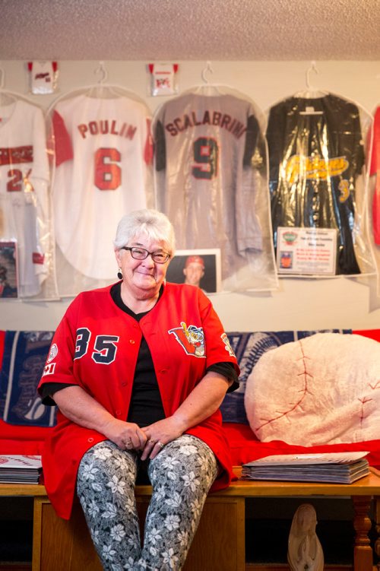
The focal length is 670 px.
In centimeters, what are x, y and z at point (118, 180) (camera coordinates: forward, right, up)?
(347, -37, 54)

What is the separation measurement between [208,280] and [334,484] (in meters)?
1.61

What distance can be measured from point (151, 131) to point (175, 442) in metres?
1.99

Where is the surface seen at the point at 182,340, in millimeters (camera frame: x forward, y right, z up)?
(2148, -25, -175)

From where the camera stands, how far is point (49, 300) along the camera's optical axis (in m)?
3.43

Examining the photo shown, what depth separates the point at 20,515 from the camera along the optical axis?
3.00 m

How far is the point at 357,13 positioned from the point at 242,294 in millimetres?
1421

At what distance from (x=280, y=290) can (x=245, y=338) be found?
1.41ft

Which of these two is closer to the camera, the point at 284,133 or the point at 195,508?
the point at 195,508

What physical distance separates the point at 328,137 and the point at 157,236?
1627 mm

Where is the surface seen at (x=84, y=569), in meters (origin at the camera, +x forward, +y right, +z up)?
(1.93, -0.30, -0.81)

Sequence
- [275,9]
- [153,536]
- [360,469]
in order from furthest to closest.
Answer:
[275,9] → [360,469] → [153,536]

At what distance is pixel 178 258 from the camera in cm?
343

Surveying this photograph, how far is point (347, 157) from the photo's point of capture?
347 centimetres

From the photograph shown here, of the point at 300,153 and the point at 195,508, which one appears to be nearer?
the point at 195,508

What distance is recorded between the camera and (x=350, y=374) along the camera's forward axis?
2.83 meters

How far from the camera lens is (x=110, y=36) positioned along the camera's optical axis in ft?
10.7

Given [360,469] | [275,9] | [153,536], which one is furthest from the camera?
[275,9]

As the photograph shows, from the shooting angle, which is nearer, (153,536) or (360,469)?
(153,536)

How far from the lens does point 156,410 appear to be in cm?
207

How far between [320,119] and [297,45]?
387 millimetres

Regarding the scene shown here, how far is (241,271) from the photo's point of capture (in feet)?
11.2

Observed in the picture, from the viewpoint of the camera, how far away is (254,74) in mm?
3518
